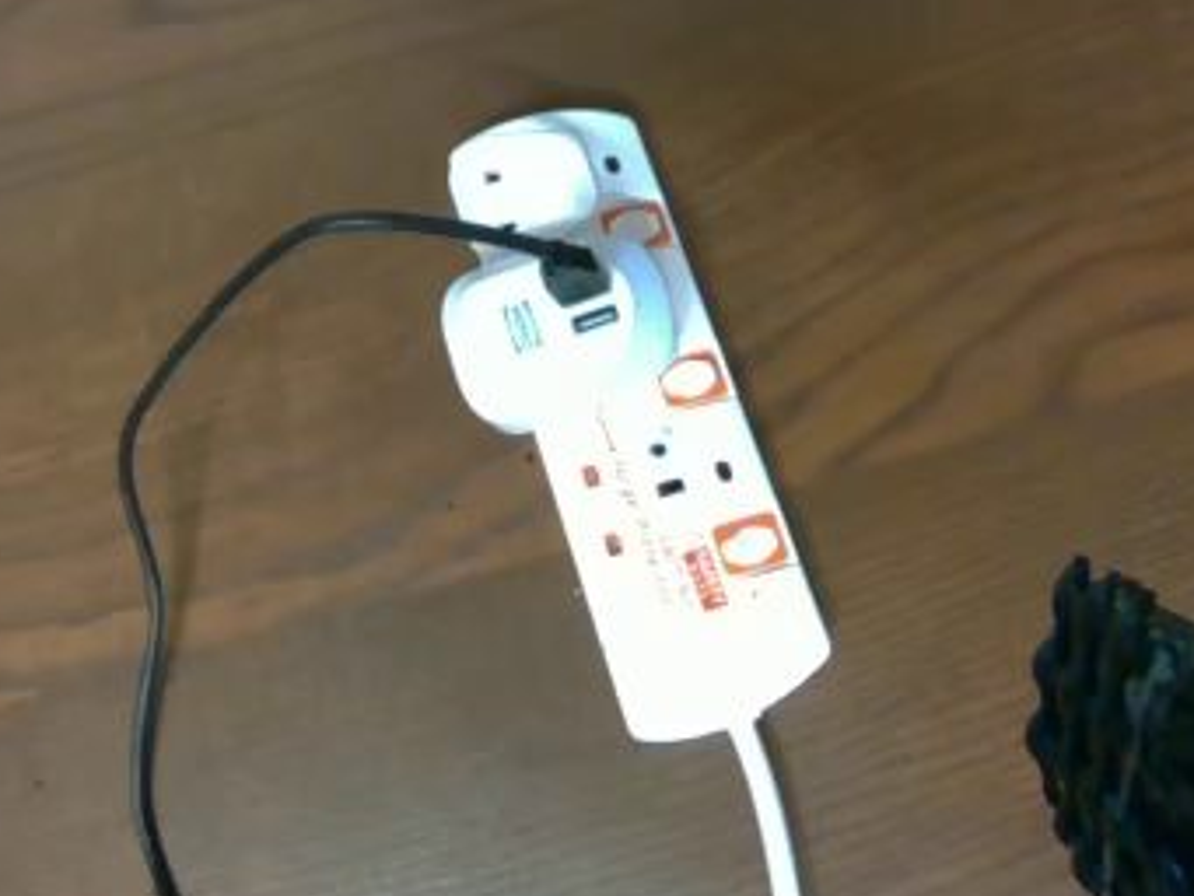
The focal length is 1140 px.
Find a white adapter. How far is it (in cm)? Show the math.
Pixel: (582, 348)
Edges: (575, 562), (771, 489)
Apparent size = √((771 - 575)² + (562 - 489)²) = 209 px
Real size ≈ 6.5 cm
Distance from the camera = focal length × real size / apparent size = 1140 × 6.5 / 209 = 35.5 cm
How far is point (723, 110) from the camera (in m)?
0.41
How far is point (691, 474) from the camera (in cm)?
35.3
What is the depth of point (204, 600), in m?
0.40
